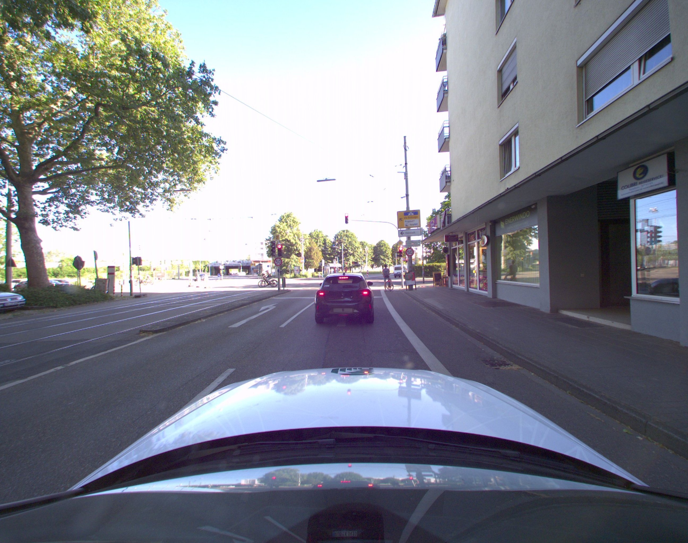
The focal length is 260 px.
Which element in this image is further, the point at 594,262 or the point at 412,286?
the point at 412,286

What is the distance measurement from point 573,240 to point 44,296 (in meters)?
22.8

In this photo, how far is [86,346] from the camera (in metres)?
5.28

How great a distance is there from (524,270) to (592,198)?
3281 millimetres

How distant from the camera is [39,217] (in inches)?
571

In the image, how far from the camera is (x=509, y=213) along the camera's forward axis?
30.4 feet

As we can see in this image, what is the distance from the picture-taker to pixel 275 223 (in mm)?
58203

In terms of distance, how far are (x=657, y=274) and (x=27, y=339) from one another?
1324 cm

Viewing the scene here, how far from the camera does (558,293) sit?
23.0ft

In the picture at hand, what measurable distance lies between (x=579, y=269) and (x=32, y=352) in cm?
1264

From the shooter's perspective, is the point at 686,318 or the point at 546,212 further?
the point at 546,212

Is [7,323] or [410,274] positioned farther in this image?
[410,274]

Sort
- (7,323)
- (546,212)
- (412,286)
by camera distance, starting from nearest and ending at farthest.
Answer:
(546,212)
(7,323)
(412,286)

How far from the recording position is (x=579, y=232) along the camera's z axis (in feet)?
22.8

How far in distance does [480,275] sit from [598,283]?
16.5ft

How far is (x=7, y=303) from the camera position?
1139cm

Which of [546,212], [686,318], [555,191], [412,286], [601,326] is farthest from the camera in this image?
[412,286]

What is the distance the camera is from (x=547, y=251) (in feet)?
23.2

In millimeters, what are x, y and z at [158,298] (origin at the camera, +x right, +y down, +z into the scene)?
(-12153, 1814, 16412)

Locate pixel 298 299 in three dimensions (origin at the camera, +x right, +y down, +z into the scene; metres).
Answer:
(-2.66, 1.53, 13.58)

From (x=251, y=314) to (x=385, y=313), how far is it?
470 centimetres

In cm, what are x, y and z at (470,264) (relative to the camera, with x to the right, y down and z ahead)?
(635, -30, 1347)

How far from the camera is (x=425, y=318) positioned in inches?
307
